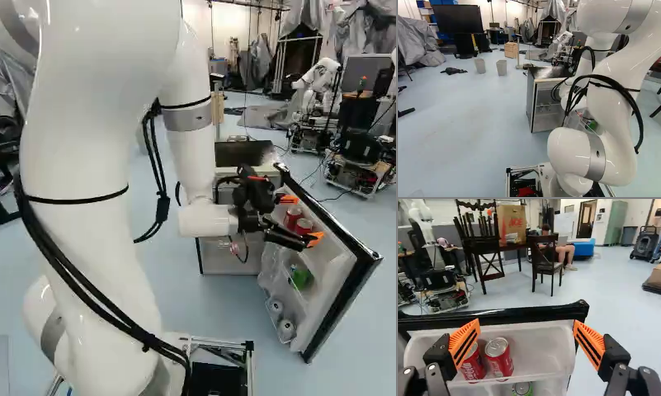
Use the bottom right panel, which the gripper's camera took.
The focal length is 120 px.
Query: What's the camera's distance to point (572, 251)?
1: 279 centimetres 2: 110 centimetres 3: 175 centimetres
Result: 1
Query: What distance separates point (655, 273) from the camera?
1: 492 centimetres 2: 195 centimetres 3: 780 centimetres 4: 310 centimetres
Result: 2
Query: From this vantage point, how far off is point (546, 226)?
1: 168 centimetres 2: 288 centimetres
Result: 2
